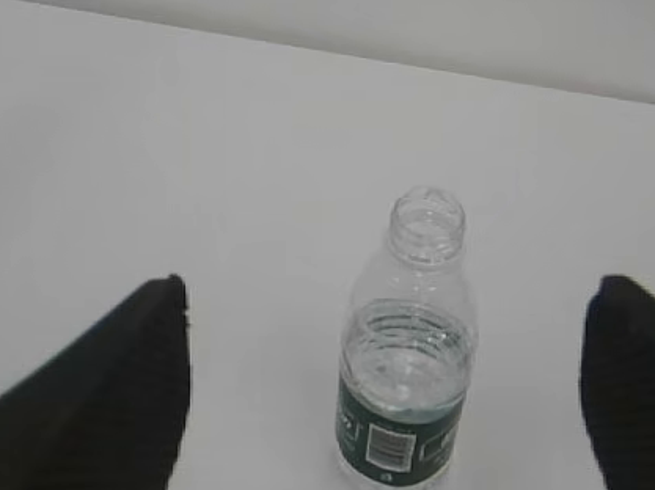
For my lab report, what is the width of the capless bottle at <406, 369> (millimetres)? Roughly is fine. Best guess: 57 mm.
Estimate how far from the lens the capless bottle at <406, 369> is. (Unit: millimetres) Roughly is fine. It's 321 mm away.
